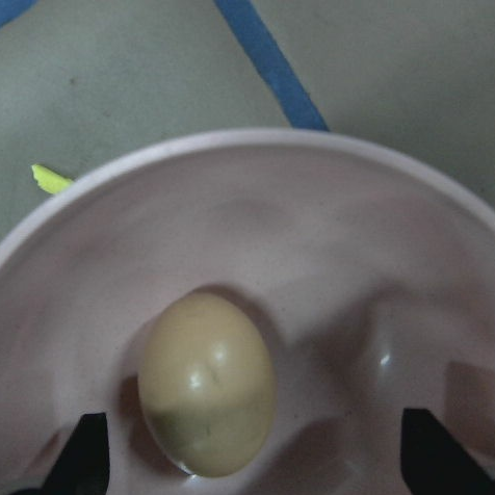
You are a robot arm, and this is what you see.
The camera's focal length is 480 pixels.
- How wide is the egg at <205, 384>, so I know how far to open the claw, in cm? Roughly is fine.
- 4 cm.
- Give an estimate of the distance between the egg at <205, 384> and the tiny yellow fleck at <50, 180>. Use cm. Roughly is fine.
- 9 cm.
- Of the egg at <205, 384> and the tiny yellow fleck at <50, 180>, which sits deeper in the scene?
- The tiny yellow fleck.
